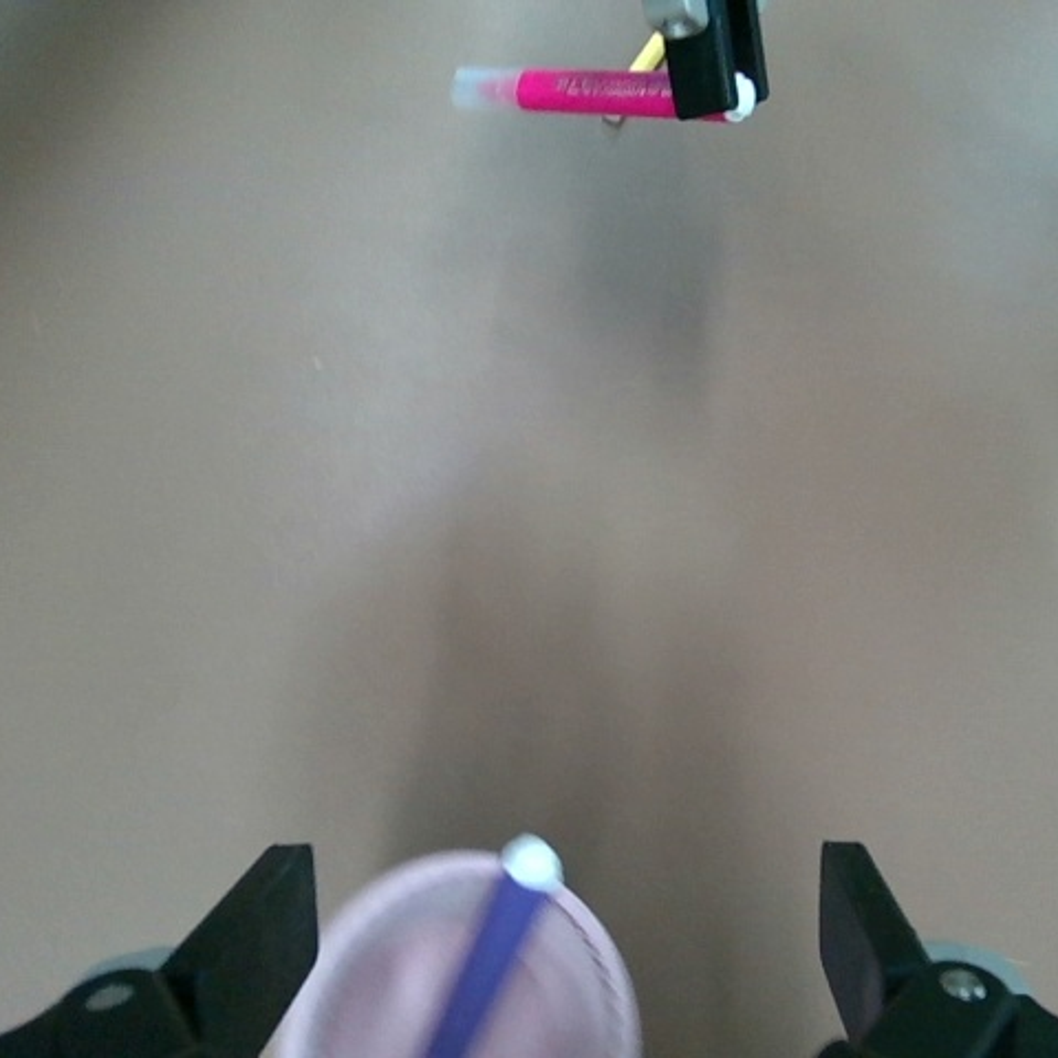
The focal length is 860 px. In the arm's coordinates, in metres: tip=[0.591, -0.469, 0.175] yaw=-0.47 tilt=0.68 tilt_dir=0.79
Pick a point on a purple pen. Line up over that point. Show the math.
Purple pen: at (494, 968)
Where the gripper would land: (506, 933)
Offset right in the picture ≈ -0.002 m
Offset up in the picture ≈ -0.009 m
Picture right, in the arm's axes = (cos(yaw), sin(yaw)) = (cos(-0.47), sin(-0.47)) = (0.892, -0.453)
Picture up, in the arm's axes = (-sin(yaw), cos(yaw)) = (0.453, 0.892)
Move = offset right · picture right + offset up · picture up = -0.002 · (0.892, -0.453) + (-0.009) · (0.453, 0.892) = (-0.006, -0.007) m
Target = tip + move = (0.591, -0.469) + (-0.006, -0.007) = (0.585, -0.476) m
Length of the move = √((-0.006)² + (-0.007)²) = 0.009 m
Lined up before the move (within 0.02 m)? 0.009 < 0.02, so yes
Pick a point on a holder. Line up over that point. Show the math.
Holder: at (576, 992)
Where the gripper would land: (506, 933)
Offset right in the picture ≈ 0.023 m
Offset up in the picture ≈ -0.015 m
Picture right, in the arm's axes = (cos(yaw), sin(yaw)) = (cos(-0.47), sin(-0.47)) = (0.892, -0.453)
Picture up, in the arm's axes = (-sin(yaw), cos(yaw)) = (0.453, 0.892)
Move = offset right · picture right + offset up · picture up = 0.023 · (0.892, -0.453) + (-0.015) · (0.453, 0.892) = (0.014, -0.024) m
Target = tip + move = (0.591, -0.469) + (0.014, -0.024) = (0.605, -0.493) m
Length of the move = √(0.014² + (-0.024)²) = 0.028 m
Lined up before the move (within 0.02 m)? 0.028 ≥ 0.02, so no
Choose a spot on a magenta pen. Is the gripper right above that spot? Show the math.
Magenta pen: at (585, 93)
Where the gripper would land: (506, 933)
Offset right in the picture ≈ 0.010 m
Offset up in the picture ≈ 0.353 m
Picture right, in the arm's axes = (cos(yaw), sin(yaw)) = (cos(-0.47), sin(-0.47)) = (0.892, -0.453)
Picture up, in the arm's axes = (-sin(yaw), cos(yaw)) = (0.453, 0.892)
Move = offset right · picture right + offset up · picture up = 0.010 · (0.892, -0.453) + 0.353 · (0.453, 0.892) = (0.169, 0.310) m
Target = tip + move = (0.591, -0.469) + (0.169, 0.310) = (0.760, -0.159) m
Length of the move = √(0.169² + 0.310²) = 0.353 m
Lined up (within 0.02 m)? 0.353 ≥ 0.02, so no
